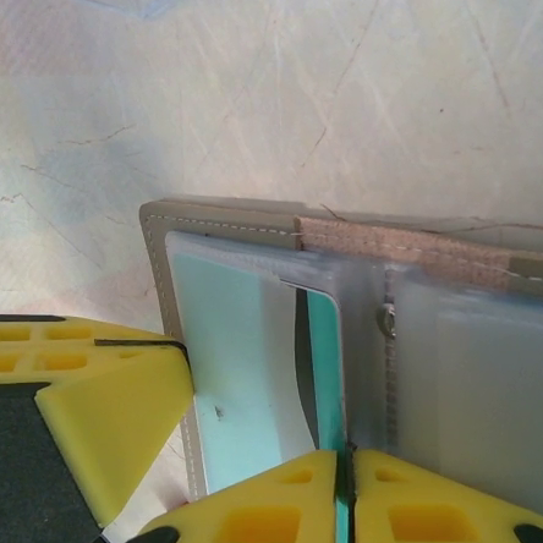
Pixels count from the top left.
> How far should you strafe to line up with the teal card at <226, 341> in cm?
2.7 cm to the left.
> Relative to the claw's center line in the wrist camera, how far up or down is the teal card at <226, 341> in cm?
1.3 cm up.
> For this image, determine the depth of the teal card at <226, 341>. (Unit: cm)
11.1 cm.
